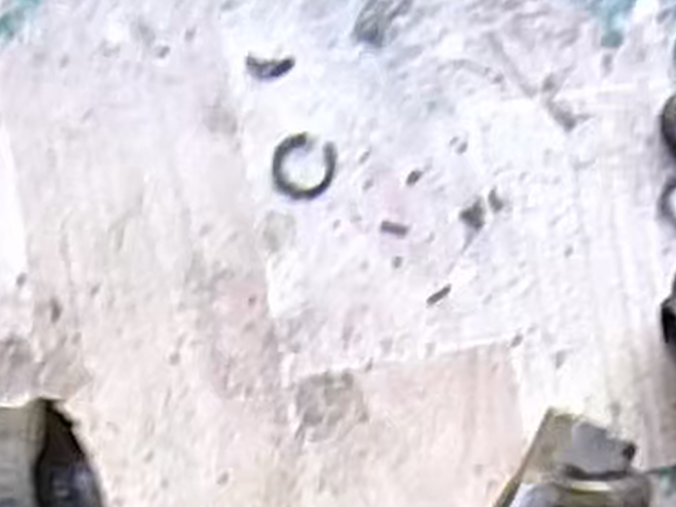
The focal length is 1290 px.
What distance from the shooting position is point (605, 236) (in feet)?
1.92

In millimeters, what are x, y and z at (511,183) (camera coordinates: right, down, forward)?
(77, -31, 575)

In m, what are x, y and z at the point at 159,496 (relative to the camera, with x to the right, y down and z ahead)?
(-0.074, 0.101, 0.532)

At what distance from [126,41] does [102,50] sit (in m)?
0.01

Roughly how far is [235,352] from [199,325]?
0.064 feet

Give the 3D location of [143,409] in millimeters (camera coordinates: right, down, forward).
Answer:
(-82, 65, 537)

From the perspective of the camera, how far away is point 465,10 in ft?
1.91

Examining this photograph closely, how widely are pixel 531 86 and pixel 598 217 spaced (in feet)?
0.22

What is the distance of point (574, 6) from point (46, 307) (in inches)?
10.76

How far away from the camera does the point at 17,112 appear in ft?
1.77

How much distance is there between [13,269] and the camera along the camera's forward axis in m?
0.53

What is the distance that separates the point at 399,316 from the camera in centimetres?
56.2

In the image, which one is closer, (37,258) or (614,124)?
(37,258)

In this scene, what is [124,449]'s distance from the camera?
0.53 m

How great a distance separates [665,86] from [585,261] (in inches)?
3.65

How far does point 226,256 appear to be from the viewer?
0.55 m

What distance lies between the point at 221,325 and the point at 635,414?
18.8cm

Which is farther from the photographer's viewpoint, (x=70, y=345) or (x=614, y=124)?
(x=614, y=124)

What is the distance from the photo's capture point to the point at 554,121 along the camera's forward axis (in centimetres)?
58.4

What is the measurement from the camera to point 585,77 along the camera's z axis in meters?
0.59
